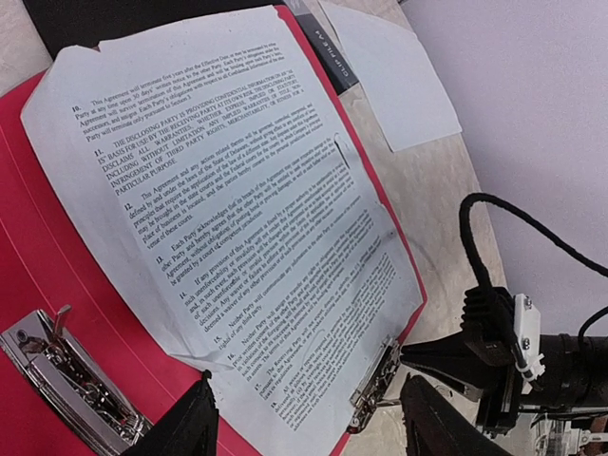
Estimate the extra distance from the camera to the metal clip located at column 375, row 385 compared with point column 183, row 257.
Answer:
About 3.1 inches.
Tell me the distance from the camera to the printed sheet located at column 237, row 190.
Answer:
The camera is 7.6 inches from the printed sheet located at column 237, row 190.
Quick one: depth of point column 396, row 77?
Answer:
Around 16.5 inches.
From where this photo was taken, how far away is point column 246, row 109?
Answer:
I'd say 8.1 inches.
